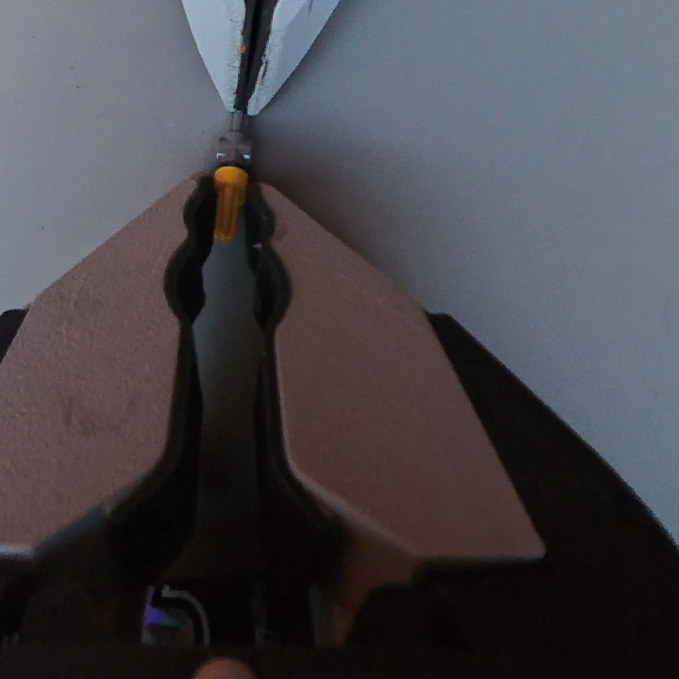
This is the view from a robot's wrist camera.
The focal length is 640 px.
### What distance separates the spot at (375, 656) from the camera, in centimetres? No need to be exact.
6 centimetres.

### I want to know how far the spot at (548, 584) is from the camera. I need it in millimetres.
70 millimetres.

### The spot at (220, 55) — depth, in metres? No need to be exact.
0.13 metres.

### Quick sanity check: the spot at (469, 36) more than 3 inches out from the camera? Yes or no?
Yes.

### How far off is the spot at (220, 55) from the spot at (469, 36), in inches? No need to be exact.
3 inches.

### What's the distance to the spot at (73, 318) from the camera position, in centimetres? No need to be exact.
9 centimetres.

